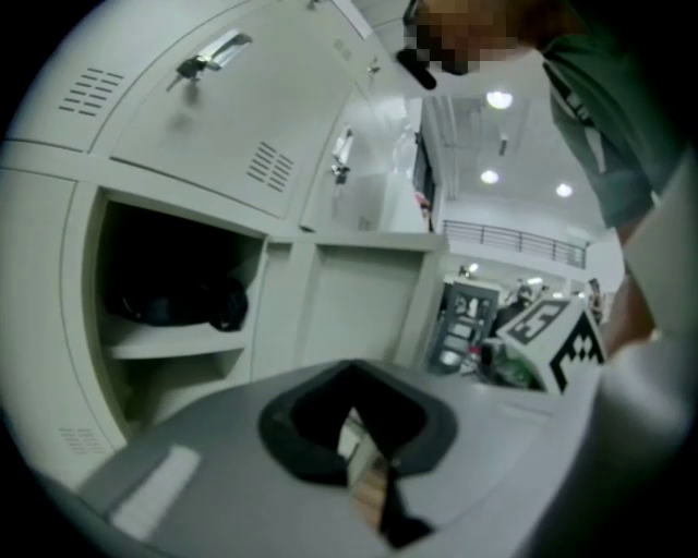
pixel (447, 223) range from camera (cm) = 582.3
pixel (442, 203) / pixel (242, 226) distance (cm) = 652.3
camera depth of pixel (240, 268) (cm) = 33.0
camera distance pixel (454, 211) minus pixel (253, 154) (cm) = 551.4
range pixel (447, 223) to pixel (284, 247) (cm) = 714.4
